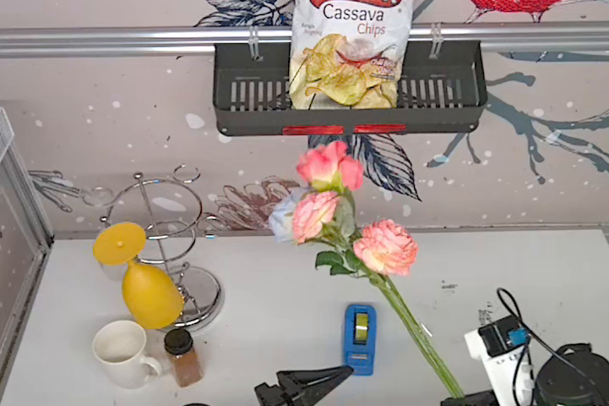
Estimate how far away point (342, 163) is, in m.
0.79
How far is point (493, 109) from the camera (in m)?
1.08
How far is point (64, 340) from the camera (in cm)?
107.9
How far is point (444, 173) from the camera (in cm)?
119.3
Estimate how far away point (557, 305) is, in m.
1.11
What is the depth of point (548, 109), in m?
1.08
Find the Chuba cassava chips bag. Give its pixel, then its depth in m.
(350, 29), 0.863 m
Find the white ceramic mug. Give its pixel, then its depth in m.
(120, 346), 0.991 m
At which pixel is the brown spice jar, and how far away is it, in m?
(178, 342), 0.948 m
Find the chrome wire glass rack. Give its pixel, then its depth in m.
(166, 204), 1.225 m
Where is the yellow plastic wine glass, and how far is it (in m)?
(150, 297), 0.921 m
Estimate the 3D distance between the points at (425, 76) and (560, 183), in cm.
40.7
